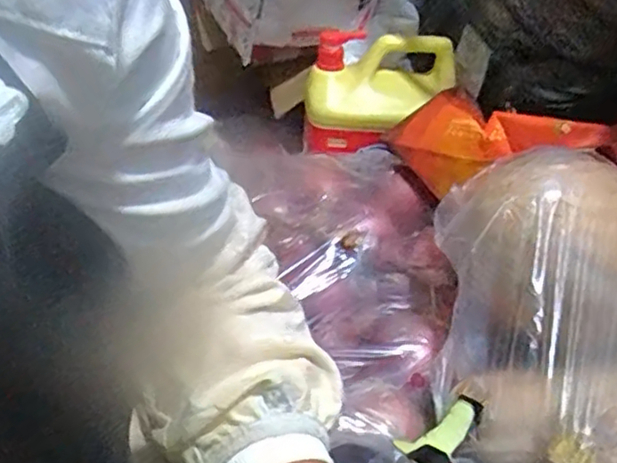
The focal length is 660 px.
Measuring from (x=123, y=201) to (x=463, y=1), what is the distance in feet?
2.533

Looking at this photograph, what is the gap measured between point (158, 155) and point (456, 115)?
0.489 meters

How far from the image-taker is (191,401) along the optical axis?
0.332 metres

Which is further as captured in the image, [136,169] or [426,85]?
[426,85]

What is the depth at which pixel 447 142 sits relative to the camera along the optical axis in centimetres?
70.9

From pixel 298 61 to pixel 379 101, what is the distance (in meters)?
0.201

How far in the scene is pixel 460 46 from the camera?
906mm

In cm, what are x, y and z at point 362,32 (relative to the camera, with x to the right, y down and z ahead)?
(8.1, -29.8, 99.2)

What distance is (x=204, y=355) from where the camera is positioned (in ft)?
1.095

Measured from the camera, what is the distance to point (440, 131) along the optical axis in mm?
722

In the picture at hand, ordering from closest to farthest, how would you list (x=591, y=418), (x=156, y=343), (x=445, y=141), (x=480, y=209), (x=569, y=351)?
(x=156, y=343)
(x=591, y=418)
(x=569, y=351)
(x=480, y=209)
(x=445, y=141)

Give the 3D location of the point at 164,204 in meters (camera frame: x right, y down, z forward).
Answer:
(-0.063, -0.012, 0.288)

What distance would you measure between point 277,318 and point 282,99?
75.9 centimetres

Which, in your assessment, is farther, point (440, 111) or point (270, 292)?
point (440, 111)

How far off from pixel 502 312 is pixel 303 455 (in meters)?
0.268

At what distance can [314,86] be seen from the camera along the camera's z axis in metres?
0.918

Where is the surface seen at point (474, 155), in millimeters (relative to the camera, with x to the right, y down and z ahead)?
(171, -78, 675)

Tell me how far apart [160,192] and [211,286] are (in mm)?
87

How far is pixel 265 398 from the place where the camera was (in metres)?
0.332

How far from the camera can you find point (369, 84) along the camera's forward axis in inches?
35.49

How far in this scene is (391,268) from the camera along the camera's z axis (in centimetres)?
70.3

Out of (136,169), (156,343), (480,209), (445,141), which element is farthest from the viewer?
(445,141)

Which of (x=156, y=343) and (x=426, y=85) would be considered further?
(x=426, y=85)
